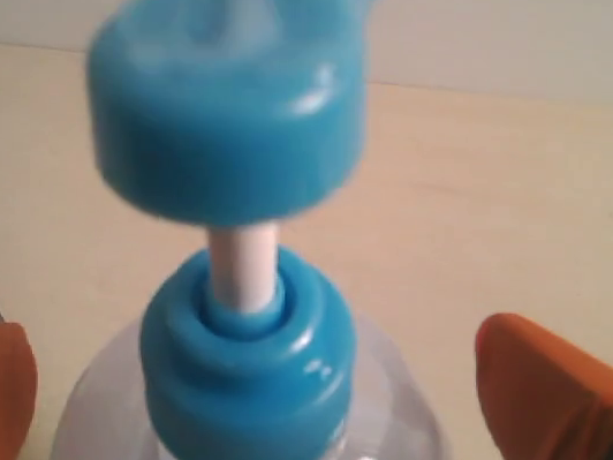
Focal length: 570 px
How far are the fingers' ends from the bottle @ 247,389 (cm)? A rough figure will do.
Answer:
The gap between the jaw tips and the bottle @ 247,389 is about 3 centimeters.
